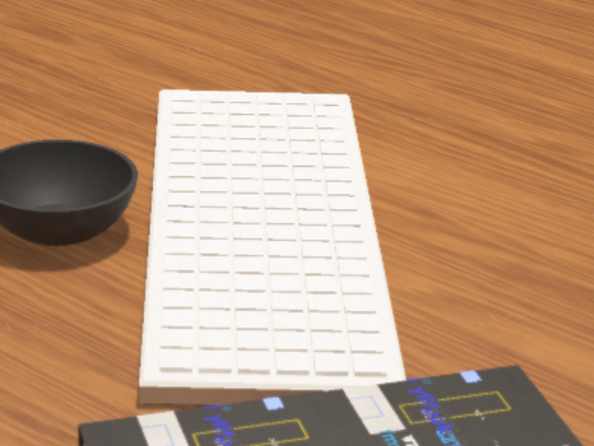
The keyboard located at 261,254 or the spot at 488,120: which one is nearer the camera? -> keyboard located at 261,254
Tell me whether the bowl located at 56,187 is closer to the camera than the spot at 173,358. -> no
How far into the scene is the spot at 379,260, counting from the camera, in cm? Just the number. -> 83.8
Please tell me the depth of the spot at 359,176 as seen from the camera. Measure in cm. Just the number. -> 92.9
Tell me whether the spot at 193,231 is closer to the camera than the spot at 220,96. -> yes
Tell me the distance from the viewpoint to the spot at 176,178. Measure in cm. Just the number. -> 90.7
